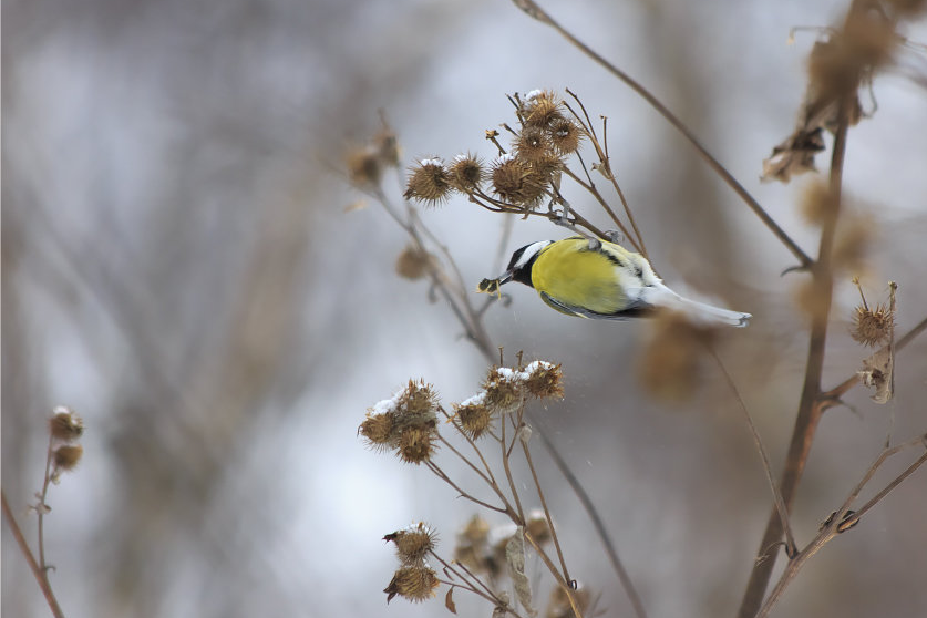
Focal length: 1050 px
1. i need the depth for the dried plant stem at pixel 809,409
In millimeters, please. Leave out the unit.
517
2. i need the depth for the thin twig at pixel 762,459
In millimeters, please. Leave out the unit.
483
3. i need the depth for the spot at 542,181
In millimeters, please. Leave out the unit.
531
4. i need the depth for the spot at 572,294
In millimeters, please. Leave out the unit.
680
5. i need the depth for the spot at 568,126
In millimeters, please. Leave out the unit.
535
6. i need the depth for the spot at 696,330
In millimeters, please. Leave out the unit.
427
